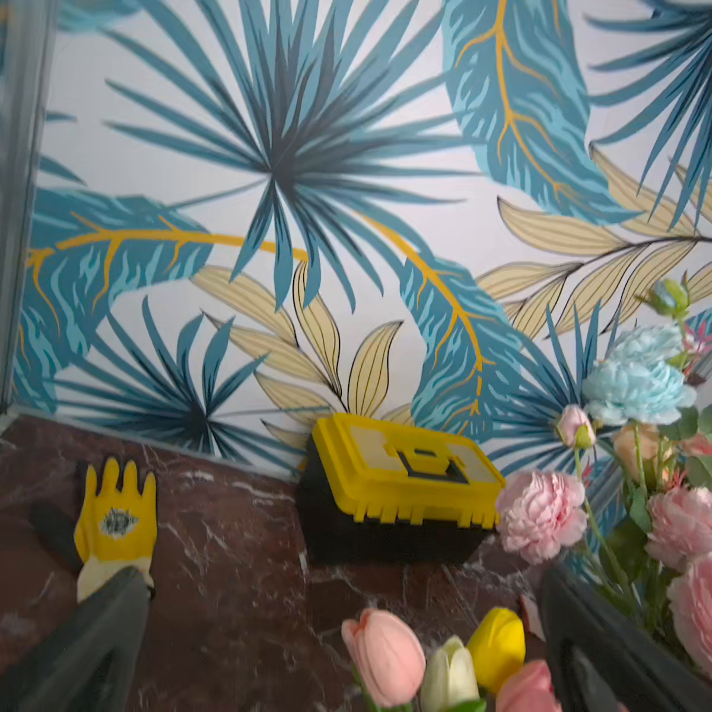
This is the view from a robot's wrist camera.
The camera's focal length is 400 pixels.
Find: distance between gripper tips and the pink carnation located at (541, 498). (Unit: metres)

around 0.269 m

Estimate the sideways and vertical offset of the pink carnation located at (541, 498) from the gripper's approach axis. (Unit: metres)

0.155 m right, 0.144 m down

